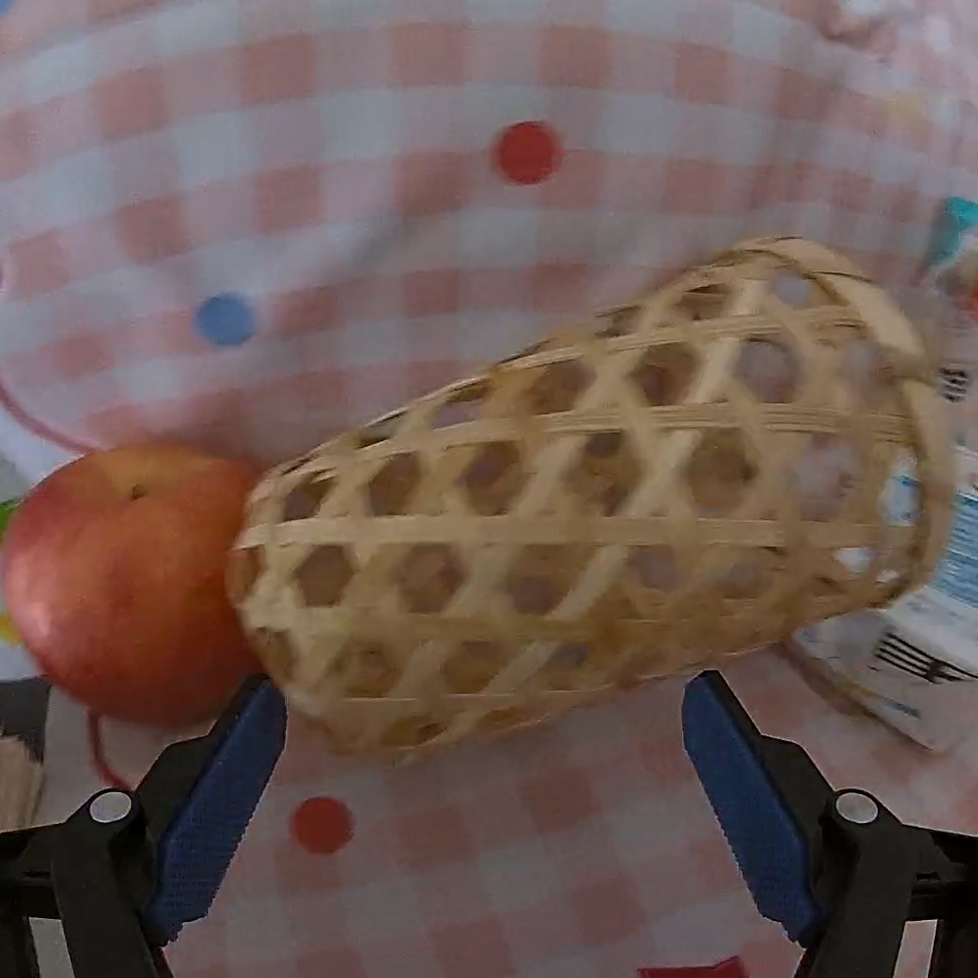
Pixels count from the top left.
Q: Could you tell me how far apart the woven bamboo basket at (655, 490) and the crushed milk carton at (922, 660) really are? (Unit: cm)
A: approx. 10.4 centimeters
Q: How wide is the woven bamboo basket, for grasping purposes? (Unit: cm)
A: approx. 6.5 centimeters
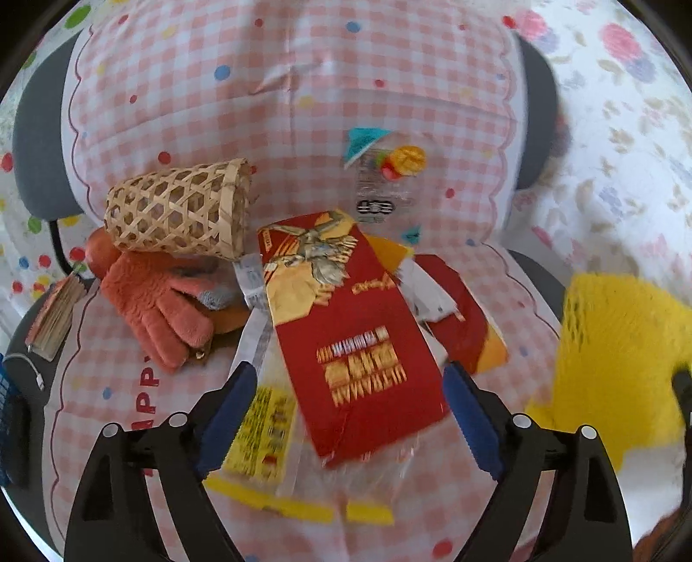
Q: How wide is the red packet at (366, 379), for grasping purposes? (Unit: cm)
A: approx. 7.8 centimeters
